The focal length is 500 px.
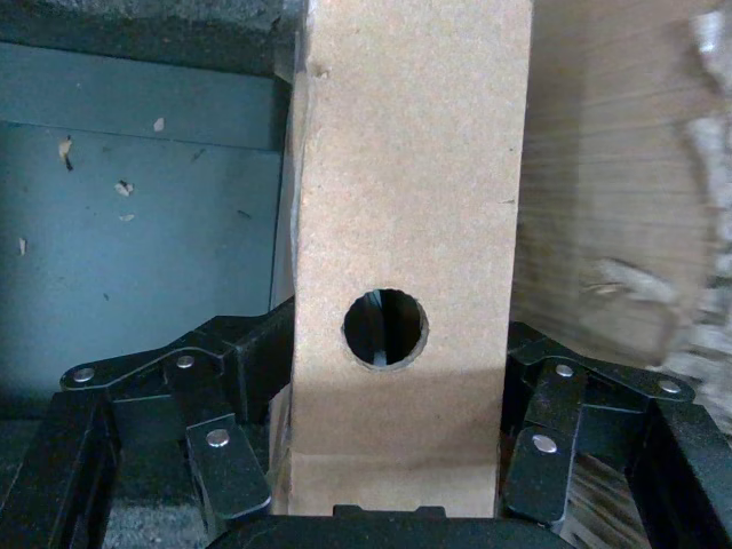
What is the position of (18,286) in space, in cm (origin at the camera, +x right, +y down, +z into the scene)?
(-21.9, 0.8, 30.0)

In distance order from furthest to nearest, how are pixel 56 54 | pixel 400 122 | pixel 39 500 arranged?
pixel 56 54 > pixel 400 122 > pixel 39 500

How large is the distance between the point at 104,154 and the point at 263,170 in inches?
3.80

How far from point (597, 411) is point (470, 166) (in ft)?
0.195

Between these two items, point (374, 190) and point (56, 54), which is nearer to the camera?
point (374, 190)

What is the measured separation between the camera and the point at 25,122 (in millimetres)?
280

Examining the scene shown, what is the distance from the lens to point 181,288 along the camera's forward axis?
0.319m

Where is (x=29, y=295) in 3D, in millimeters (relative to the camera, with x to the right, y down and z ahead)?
(-214, 13, 302)

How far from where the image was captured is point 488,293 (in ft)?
0.387

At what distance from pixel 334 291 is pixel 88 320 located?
0.870 ft

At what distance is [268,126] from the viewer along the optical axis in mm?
306

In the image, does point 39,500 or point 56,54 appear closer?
point 39,500

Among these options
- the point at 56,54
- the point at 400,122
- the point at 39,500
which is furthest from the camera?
the point at 56,54

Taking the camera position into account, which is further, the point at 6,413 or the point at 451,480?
the point at 6,413

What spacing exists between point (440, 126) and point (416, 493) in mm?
87

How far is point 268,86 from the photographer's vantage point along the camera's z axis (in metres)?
0.301

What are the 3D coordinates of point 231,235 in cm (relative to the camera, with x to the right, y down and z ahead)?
(-8.7, -2.5, 31.9)

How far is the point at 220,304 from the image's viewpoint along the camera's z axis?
327 mm

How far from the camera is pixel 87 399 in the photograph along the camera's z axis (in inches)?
3.71

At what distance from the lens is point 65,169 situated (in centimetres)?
29.2

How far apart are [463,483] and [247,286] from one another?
234 mm

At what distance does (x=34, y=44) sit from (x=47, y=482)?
0.936ft

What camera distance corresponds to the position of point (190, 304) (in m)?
0.323
